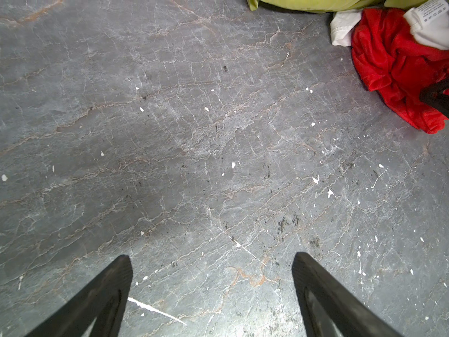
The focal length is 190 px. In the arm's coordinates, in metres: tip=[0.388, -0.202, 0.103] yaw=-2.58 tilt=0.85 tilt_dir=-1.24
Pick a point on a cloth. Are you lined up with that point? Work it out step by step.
Cloth: pixel (398, 66)
Going straight down, the gripper lands at: (187, 253)
Error right in the image ~ 0.310 m
Error up in the image ~ 0.243 m
Image right, in the arm's axes = (cos(yaw), sin(yaw)) = (cos(-2.58), sin(-2.58)) = (-0.846, -0.533)
Image up, in the arm's axes = (-sin(yaw), cos(yaw)) = (0.533, -0.846)
Move = error right * image right + error up * image up = 0.310 * (-0.846, -0.533) + 0.243 * (0.533, -0.846) = (-0.133, -0.371) m
Goal = tip + move = (0.388, -0.202) + (-0.133, -0.371) = (0.255, -0.573) m
Distance to move = sqrt((-0.133)**2 + (-0.371)**2) = 0.394 m
Lined up (within 0.02 m)? 0.394 >= 0.02, so no
